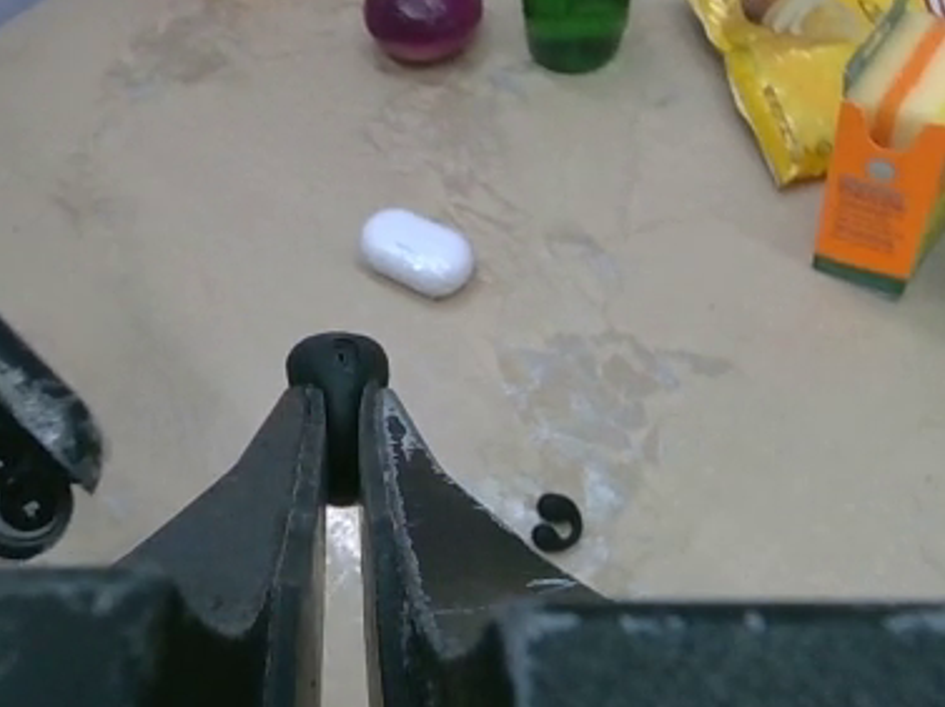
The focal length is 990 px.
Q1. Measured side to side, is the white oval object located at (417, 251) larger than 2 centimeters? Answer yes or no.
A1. Yes.

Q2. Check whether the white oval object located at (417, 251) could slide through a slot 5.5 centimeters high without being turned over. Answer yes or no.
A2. Yes.

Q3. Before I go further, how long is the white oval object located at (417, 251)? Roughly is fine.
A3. About 7 centimeters.

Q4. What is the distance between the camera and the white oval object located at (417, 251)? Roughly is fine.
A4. About 53 centimeters.

